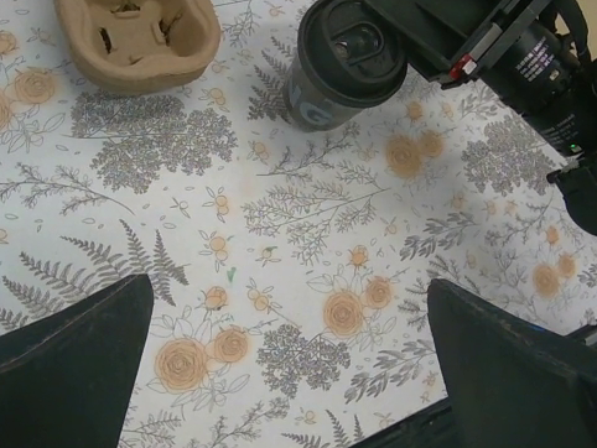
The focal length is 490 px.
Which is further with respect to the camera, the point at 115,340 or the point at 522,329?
the point at 115,340

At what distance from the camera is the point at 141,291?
14.3 cm

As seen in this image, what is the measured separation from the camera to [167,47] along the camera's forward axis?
0.390m

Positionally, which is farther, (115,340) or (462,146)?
(462,146)

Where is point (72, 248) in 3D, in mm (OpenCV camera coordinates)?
(-166, 18, 354)

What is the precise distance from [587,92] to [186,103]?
313 mm

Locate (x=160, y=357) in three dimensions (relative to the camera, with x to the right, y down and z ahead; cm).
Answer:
(-10.4, 10.1, 36.4)

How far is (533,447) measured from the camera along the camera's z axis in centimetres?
8.5

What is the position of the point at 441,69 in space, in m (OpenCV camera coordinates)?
(0.107, -0.115, 0.365)

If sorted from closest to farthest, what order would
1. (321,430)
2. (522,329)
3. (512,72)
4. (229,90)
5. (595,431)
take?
1. (595,431)
2. (522,329)
3. (512,72)
4. (321,430)
5. (229,90)

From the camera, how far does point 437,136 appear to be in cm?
51.9

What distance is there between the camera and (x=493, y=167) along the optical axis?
544mm

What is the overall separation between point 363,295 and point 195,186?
0.589 ft

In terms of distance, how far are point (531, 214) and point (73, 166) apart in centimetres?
47.7

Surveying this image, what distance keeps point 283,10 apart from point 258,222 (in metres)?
0.212

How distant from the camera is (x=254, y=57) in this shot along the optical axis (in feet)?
1.468

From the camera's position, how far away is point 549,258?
553 mm

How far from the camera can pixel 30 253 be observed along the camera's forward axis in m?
0.342

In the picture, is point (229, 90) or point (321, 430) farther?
point (229, 90)

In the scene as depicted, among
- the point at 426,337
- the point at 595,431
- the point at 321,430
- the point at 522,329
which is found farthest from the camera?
the point at 426,337

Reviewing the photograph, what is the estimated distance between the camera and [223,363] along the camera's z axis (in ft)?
1.253

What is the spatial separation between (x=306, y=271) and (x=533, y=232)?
288 millimetres

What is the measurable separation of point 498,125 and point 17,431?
575 millimetres
